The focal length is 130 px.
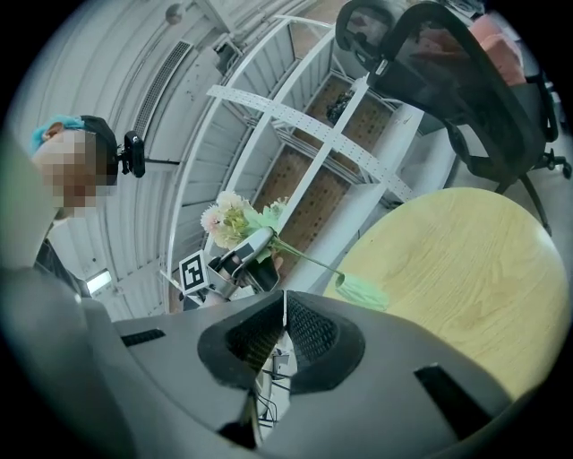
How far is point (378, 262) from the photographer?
1.020 ft

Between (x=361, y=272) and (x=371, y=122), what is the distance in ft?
5.20

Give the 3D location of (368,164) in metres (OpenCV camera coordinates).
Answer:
(0.478, -0.375, 0.692)

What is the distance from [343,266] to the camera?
1.537ft

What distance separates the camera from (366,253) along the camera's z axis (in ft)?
1.24

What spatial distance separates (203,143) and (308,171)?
0.83 meters

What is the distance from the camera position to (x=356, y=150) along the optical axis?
0.68m

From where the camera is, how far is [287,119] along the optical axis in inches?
26.92

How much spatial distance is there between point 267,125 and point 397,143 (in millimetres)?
889

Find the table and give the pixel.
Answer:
(466, 269)

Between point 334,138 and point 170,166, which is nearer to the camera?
point 334,138

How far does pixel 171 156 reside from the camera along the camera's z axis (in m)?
1.18

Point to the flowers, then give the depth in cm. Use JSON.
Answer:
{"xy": [230, 218], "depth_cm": 23.5}

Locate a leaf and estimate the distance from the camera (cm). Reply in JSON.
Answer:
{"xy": [364, 291], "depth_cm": 20.5}

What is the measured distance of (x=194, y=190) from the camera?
1.07 meters

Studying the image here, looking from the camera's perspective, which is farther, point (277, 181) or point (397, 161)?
point (277, 181)

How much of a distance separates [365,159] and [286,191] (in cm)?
88.5

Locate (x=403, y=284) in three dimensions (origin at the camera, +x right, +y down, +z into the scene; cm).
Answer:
(22.9, 11.3, 20.8)

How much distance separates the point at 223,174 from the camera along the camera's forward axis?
1377mm

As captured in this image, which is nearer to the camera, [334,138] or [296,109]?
[334,138]
